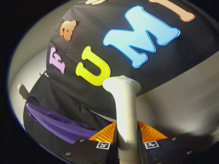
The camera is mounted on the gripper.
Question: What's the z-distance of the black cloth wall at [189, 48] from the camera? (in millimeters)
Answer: That's 228 millimeters.

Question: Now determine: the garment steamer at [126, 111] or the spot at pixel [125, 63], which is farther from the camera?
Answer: The spot at pixel [125, 63].

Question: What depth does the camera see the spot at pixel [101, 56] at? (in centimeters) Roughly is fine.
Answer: 54 centimeters.

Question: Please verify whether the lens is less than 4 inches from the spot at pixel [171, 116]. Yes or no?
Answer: No

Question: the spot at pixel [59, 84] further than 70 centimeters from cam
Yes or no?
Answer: Yes

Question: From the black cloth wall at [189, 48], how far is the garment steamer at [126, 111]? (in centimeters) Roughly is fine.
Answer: Roughly 46 centimeters in a straight line.

